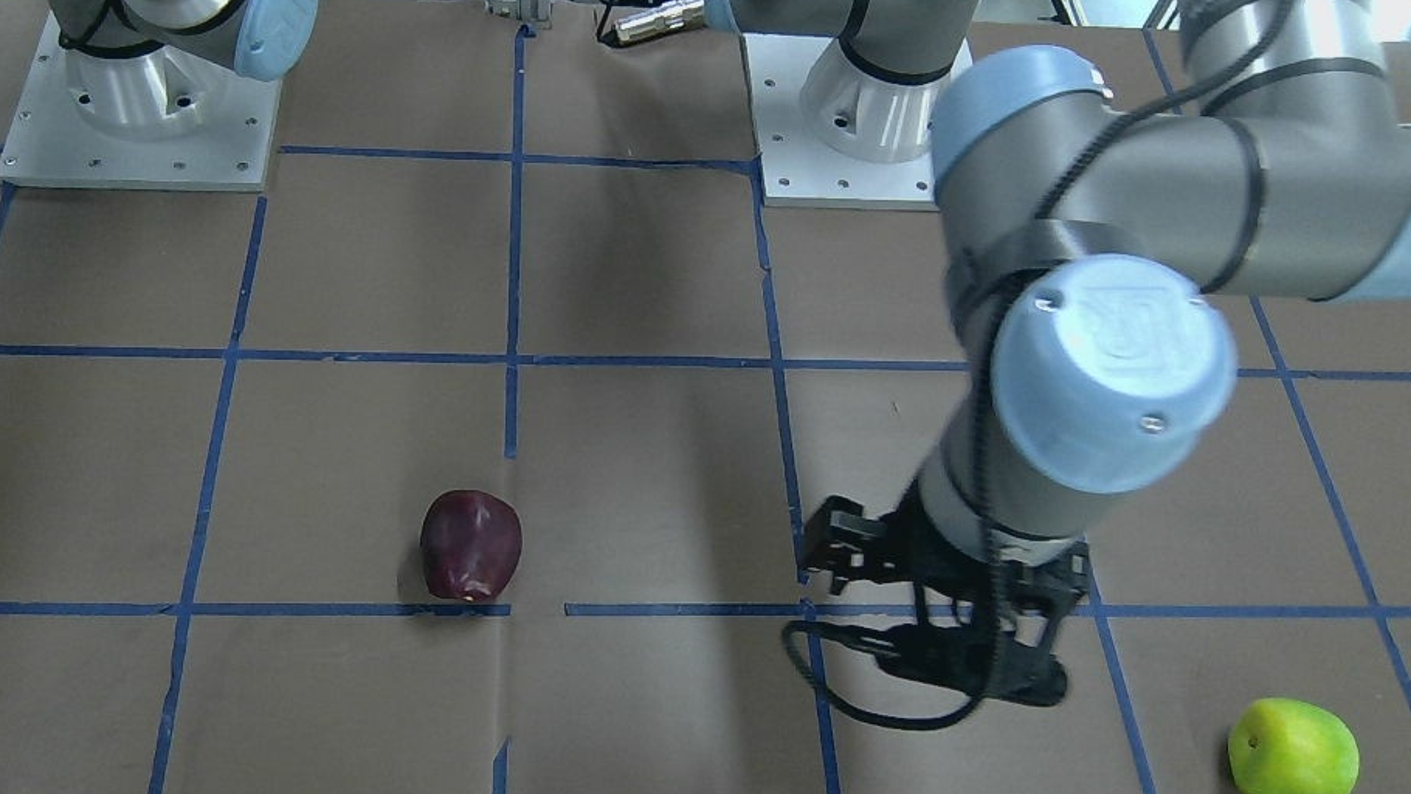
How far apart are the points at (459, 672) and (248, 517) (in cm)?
22.2
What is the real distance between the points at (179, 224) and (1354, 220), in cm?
92.9
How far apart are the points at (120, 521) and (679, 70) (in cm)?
72.1
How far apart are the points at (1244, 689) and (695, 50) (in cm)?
80.6
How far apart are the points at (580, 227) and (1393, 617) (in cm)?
77.3
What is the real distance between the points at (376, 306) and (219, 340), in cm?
14.1
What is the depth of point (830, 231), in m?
1.062
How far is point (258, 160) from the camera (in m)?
1.062
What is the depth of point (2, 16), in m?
1.154
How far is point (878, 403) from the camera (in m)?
0.963
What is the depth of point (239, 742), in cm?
79.3
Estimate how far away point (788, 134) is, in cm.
110.5
